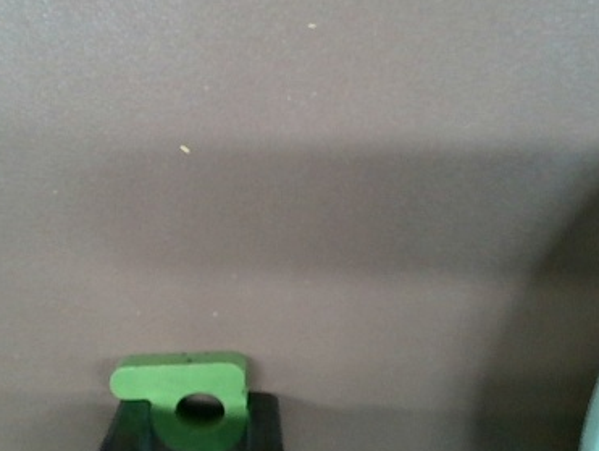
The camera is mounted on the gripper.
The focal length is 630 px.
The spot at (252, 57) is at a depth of six inches.
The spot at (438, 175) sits six inches from the camera.
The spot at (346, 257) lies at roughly six inches from the camera.
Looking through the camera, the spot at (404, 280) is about six inches away.
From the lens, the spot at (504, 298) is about six inches away.
